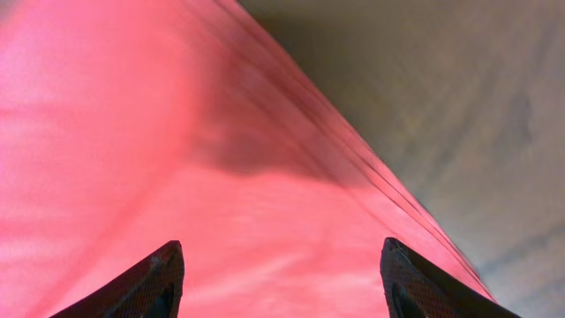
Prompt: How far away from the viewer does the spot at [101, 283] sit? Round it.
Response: 18 cm

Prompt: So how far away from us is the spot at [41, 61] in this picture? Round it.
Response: 19 cm

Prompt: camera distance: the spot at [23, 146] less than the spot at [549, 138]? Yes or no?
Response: No

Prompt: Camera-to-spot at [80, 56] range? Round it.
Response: 18 cm

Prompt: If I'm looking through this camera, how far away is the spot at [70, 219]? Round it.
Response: 19 cm

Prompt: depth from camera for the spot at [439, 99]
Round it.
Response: 15 cm

